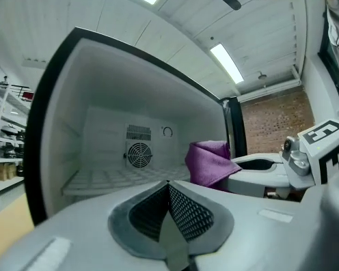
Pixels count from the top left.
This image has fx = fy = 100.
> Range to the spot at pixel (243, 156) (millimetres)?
I'd say 260 mm.
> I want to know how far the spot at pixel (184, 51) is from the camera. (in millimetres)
Approximately 1575 mm.
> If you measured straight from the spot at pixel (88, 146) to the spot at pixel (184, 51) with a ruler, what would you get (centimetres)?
Looks like 214.0 cm.
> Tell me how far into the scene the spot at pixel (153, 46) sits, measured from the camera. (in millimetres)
Maybe 1455 mm.
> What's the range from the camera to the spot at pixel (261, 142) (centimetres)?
It's 233.7 cm away.
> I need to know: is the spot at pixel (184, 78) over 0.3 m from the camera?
Nope
